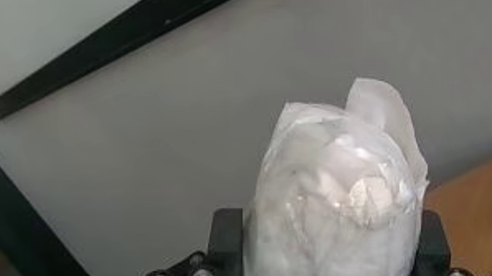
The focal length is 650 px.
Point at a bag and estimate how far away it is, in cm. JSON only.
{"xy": [340, 190], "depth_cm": 15.0}
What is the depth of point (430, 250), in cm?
15.9
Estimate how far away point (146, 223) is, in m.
1.531
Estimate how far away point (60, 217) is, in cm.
204.9
